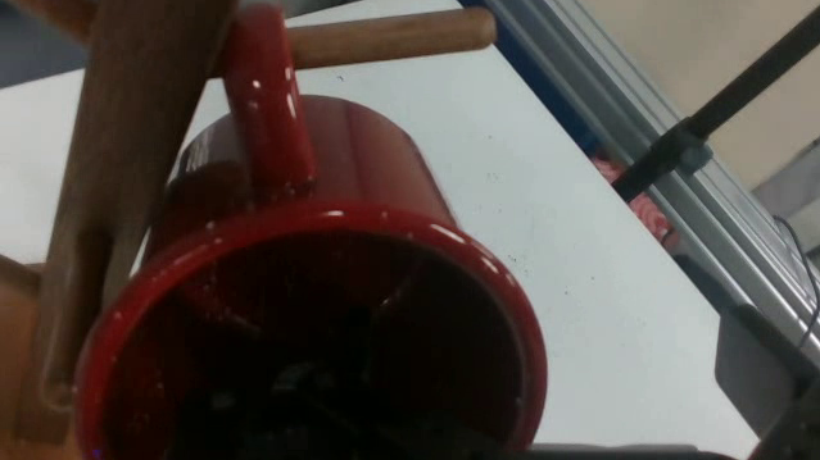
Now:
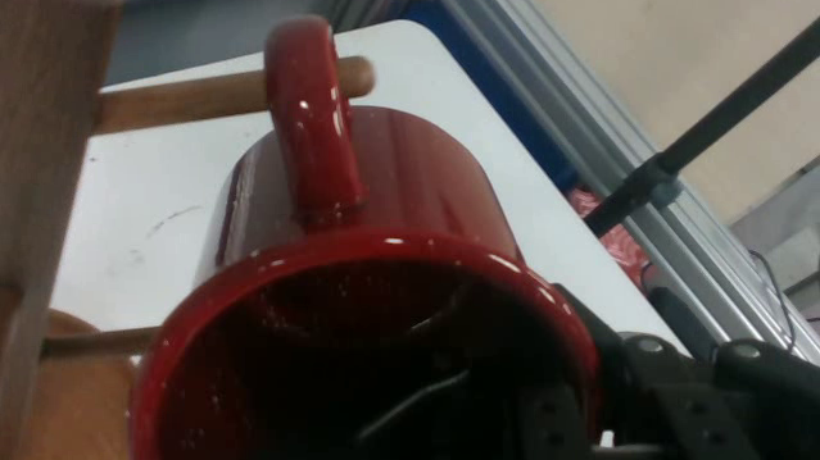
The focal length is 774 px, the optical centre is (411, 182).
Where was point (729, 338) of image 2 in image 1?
[754, 304]
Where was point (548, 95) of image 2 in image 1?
[568, 62]
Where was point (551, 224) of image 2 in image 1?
[580, 192]
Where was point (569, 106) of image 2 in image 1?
[589, 73]
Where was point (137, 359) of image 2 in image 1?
hidden
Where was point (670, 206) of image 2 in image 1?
[696, 173]
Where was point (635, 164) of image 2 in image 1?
[660, 132]
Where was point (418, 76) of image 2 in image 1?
hidden
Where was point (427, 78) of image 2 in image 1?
hidden
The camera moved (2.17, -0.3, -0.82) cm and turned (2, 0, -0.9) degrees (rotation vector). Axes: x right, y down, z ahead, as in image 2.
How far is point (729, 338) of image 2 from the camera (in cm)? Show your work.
In image 1: (754, 304)
Lens distortion: small
With the camera's turn undone = (754, 304) rotated by (-2, 0, 0.9) degrees = (754, 337)
Parallax in x = 754 − 729 = 25 px
Pixels from centre = 754 − 411 = 343 px
Depth = (focal length × move right − pixels from centre × move ahead) ÷ parallax = (774 × 2.17 − 343 × (-0.82)) ÷ 25 = (1679.58 − (-281.26)) ÷ 25 = 1960.84 ÷ 25 = 78.4 cm
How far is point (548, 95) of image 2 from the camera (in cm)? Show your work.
In image 1: (568, 62)
Lens distortion: small
With the camera's turn undone = (568, 62) rotated by (-2, 0, 0.9) degrees = (569, 92)
Parallax in x = 569 − 548 = 21 px
Pixels from centre = 569 − 411 = 158 px
Depth = (focal length × move right − pixels from centre × move ahead) ÷ parallax = (774 × 2.17 − 158 × (-0.82)) ÷ 21 = (1679.58 − (-129.56)) ÷ 21 = 1809.14 ÷ 21 = 86.1 cm
